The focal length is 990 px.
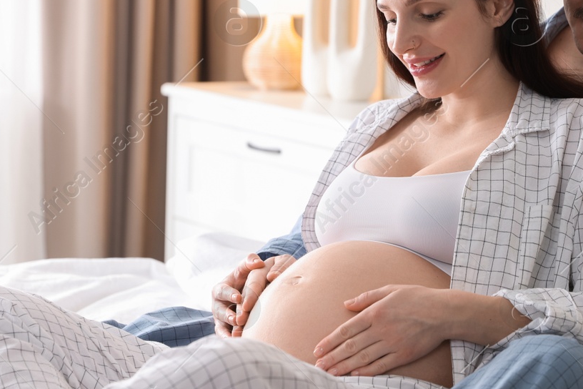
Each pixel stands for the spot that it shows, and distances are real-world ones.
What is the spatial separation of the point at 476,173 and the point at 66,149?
86.9 inches

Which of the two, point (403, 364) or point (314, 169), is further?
point (314, 169)

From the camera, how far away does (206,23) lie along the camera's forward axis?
11.6 ft

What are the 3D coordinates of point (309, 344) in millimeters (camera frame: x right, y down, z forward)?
(24, 192, 1279)

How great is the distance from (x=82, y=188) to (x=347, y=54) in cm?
105

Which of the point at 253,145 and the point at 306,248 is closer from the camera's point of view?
the point at 306,248

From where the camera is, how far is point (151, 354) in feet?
4.35

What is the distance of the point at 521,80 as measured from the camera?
1.45 m

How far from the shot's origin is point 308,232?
1.59 m

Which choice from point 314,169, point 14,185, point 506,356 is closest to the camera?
point 506,356

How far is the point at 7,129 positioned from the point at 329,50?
1.05m

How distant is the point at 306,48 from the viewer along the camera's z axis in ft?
9.58

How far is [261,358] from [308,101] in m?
1.89

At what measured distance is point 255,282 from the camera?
4.76ft

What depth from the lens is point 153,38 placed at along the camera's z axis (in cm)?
340

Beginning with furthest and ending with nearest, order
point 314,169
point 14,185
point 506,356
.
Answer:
point 14,185 > point 314,169 > point 506,356

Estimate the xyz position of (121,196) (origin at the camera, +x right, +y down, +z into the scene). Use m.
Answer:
(-0.58, 0.01, 3.45)

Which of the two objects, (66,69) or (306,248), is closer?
(306,248)

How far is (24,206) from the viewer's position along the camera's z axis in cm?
322

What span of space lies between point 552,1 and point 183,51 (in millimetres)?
1524

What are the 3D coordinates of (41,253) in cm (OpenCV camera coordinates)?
(-80, 19, 329)

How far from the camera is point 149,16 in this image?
10.8ft

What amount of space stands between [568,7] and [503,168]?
0.32 m
